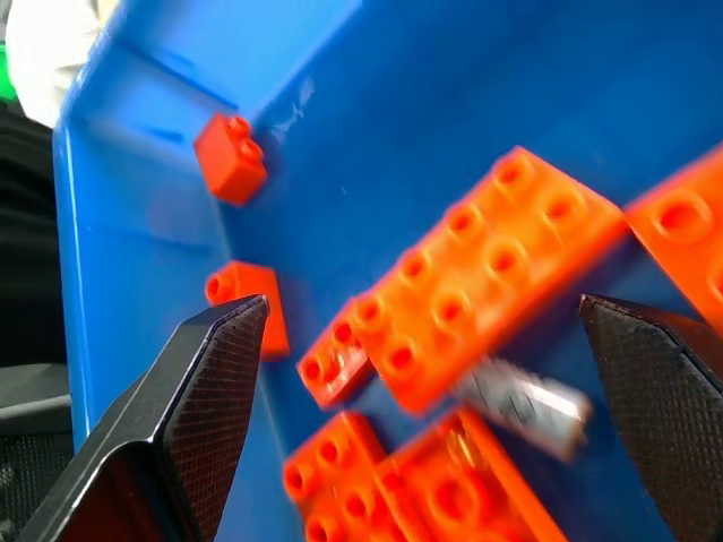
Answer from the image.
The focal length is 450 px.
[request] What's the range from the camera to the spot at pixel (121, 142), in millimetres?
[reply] 193 mm
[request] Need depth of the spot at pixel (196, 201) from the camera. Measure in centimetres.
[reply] 20.3 cm
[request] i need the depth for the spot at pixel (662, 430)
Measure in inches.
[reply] 2.8 in
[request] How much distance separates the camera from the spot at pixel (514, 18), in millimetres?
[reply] 135 mm
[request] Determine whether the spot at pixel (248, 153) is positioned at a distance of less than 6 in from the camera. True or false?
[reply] False
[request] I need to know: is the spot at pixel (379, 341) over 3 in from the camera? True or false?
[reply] True
